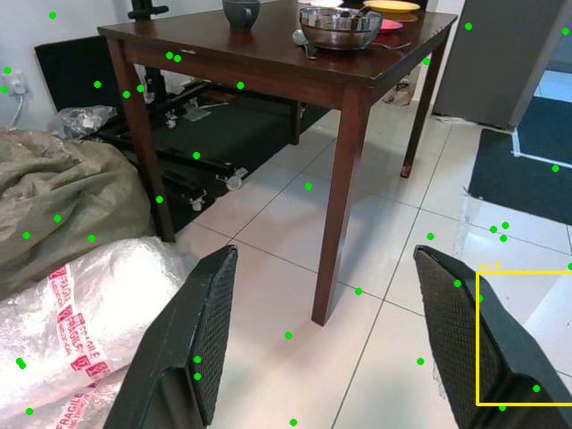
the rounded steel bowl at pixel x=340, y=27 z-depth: 666 millimeters
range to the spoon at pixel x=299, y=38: 764 millimeters
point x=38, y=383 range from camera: 647 millimeters
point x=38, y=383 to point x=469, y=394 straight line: 787 millimeters
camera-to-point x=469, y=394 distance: 79 millimeters
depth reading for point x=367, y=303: 1046 millimeters
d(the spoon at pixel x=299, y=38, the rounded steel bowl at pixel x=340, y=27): 123 millimeters
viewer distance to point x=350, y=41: 684 millimeters
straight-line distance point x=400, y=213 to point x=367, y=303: 473 millimeters
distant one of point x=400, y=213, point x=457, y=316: Point x=400, y=213
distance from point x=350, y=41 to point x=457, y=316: 694 millimeters
